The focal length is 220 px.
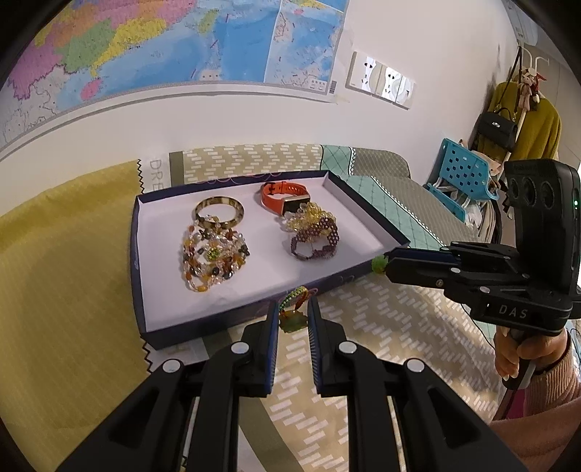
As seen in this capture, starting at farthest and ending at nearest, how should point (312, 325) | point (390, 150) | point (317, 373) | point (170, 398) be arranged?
1. point (390, 150)
2. point (312, 325)
3. point (317, 373)
4. point (170, 398)

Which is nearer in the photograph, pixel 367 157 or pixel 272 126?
pixel 272 126

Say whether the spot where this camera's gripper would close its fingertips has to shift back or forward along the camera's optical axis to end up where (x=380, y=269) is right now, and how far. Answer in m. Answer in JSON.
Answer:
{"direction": "forward", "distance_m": 0.024}

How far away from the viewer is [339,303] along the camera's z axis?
210 mm

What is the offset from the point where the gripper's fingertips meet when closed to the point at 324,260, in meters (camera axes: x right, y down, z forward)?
(0.036, -0.024, 0.115)

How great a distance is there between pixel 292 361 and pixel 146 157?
0.34m

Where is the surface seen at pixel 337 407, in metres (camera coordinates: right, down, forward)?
(0.035, 0.120, 0.138)

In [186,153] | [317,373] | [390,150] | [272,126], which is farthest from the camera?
[390,150]

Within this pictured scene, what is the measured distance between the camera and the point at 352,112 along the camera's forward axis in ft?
1.35

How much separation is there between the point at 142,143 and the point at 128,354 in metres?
0.30

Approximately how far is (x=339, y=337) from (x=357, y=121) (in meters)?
0.50

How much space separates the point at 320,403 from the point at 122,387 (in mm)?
154

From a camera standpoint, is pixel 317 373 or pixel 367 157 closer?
pixel 317 373

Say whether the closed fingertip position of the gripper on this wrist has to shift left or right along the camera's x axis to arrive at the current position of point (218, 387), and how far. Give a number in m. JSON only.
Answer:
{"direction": "left", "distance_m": 0.023}

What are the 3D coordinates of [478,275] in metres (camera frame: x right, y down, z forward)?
(0.115, 0.015, 0.101)

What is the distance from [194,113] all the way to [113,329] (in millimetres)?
313

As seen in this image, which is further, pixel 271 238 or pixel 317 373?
pixel 271 238

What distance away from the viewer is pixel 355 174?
0.50 m

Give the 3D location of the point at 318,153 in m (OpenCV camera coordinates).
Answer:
(0.055, -0.199, 0.422)

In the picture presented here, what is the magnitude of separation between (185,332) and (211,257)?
83 mm

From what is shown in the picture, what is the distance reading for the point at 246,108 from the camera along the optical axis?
31.1 cm

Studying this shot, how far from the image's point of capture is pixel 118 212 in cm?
23.9

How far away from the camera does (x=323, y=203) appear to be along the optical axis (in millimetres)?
331

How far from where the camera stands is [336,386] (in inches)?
2.63

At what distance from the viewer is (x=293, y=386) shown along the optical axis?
0.15 m

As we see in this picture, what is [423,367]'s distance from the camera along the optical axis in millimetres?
62

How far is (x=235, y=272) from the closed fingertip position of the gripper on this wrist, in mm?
96
